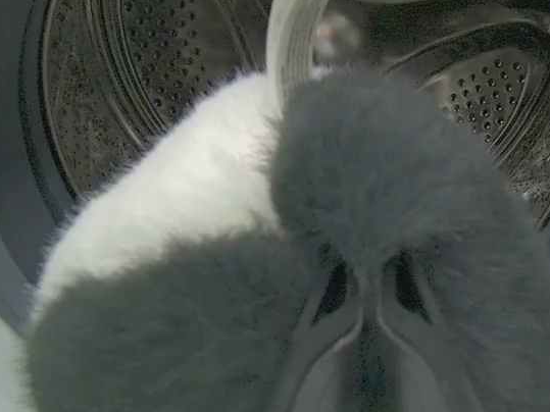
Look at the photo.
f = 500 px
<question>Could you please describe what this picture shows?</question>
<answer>The picture shows a furry white and grey item close to the camera, with a gripper at the lower edge and a perforated metal drum behind.</answer>
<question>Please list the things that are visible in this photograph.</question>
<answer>Furry item, perforated metal drum, gripper.</answer>
<question>Report the depth value at the drum seen at column 162, row 20. Give it in cm.</question>
<answer>Roughly 55.5 centimetres</answer>
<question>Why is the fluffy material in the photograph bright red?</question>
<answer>The fluffy material is not bright red; it appears white and grey.</answer>
<question>At what distance from the camera does the point at column 30, row 57 appear? Give it in cm.</question>
<answer>Roughly 26.7 centimetres</answer>
